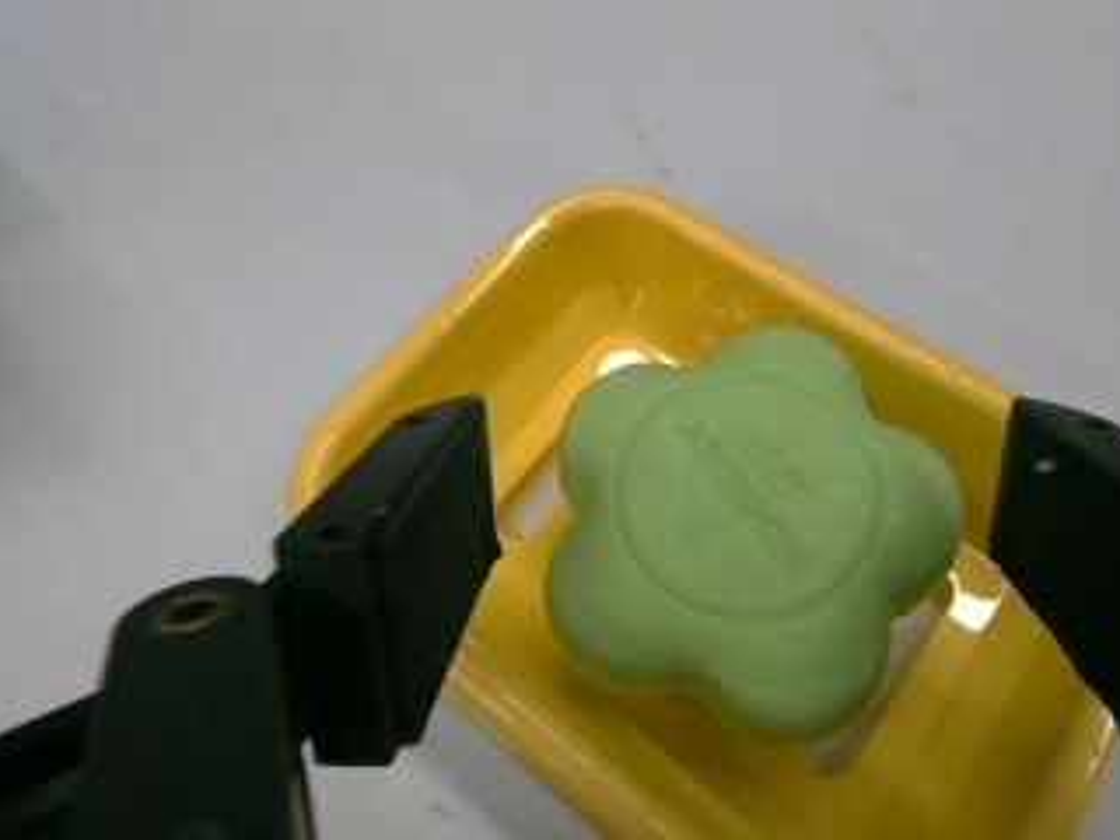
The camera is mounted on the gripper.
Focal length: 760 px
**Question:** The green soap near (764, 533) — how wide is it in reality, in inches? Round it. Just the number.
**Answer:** 2

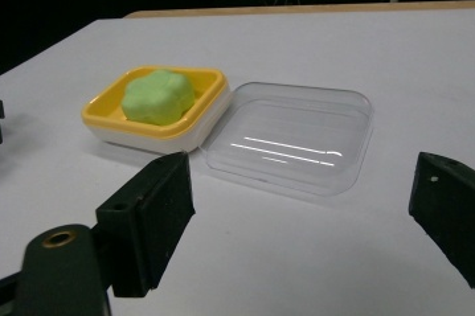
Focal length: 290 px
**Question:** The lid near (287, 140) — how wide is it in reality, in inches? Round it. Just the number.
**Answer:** 5

